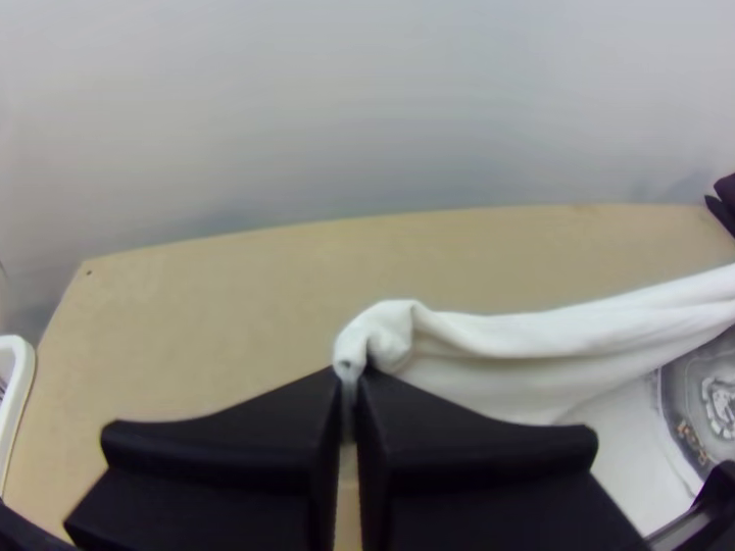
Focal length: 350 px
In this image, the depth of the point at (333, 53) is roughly 13.5 inches.
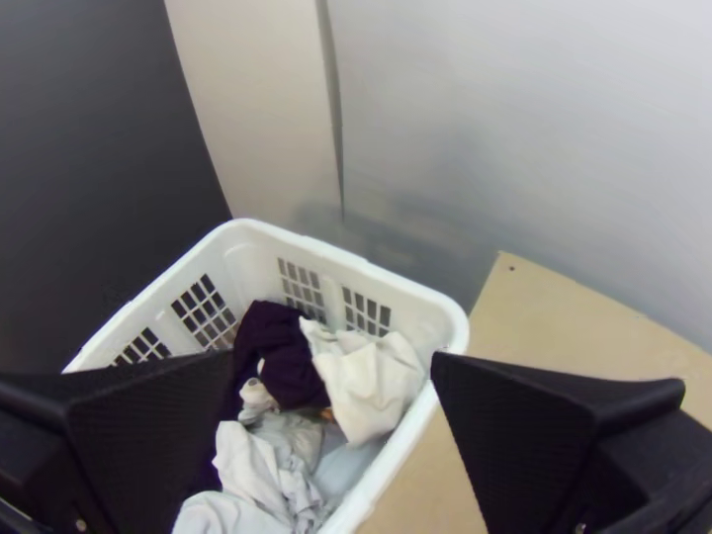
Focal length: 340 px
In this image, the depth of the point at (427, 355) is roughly 15.8 inches.
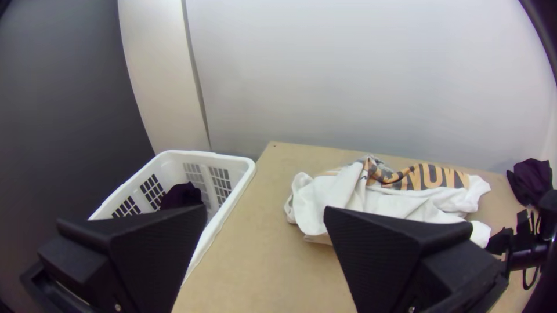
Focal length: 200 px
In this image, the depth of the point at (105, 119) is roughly 34.6 inches.
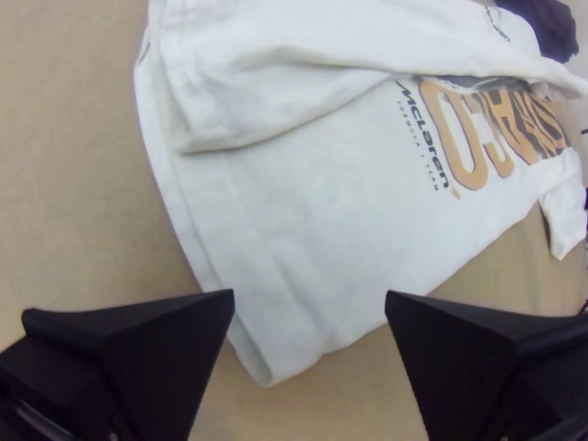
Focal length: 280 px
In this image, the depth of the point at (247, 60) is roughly 5.3 inches.
